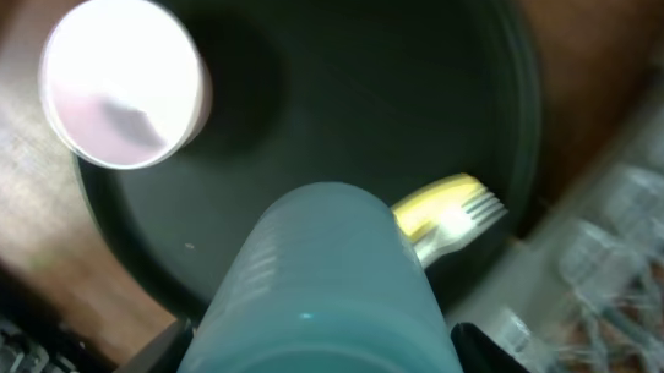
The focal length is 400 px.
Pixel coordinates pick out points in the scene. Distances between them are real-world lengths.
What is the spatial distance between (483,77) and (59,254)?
398mm

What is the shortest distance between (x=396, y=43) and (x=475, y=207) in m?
0.137

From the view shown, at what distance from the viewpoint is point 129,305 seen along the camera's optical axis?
1.166ft

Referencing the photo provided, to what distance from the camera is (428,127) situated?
306 millimetres

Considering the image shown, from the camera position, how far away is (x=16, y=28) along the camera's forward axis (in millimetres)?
340

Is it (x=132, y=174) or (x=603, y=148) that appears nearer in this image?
(x=603, y=148)

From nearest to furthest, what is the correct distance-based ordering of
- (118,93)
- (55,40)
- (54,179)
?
(55,40), (118,93), (54,179)

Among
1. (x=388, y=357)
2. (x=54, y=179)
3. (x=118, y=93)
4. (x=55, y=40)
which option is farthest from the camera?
(x=54, y=179)

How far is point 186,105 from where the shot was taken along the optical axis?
1.012 ft

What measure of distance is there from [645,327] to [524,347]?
146mm

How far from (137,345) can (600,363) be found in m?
0.390

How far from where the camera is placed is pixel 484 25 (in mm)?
294

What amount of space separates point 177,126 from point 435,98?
202mm

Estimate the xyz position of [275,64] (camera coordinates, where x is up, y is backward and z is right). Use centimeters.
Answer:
(9.6, -31.4, -4.5)

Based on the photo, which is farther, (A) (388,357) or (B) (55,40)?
(B) (55,40)

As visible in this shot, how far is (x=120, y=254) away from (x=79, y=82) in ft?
0.474

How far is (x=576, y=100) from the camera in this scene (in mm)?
296

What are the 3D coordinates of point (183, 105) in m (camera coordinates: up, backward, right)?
(0.063, -0.309, -0.117)

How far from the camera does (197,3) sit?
1.037 feet

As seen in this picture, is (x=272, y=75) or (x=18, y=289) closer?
(x=272, y=75)

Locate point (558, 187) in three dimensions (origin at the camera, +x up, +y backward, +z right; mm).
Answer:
(-1, -303, 170)

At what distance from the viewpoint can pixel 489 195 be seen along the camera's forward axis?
11.86 inches

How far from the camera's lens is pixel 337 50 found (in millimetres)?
308
